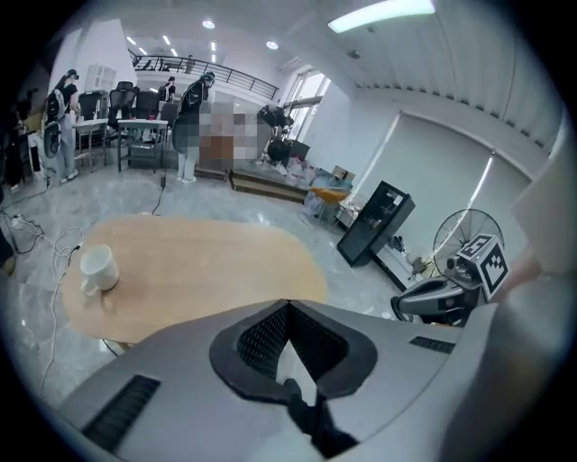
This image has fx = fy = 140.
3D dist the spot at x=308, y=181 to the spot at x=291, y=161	66 centimetres
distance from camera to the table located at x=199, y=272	42 centimetres
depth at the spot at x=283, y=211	224 centimetres
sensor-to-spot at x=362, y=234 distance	158 centimetres
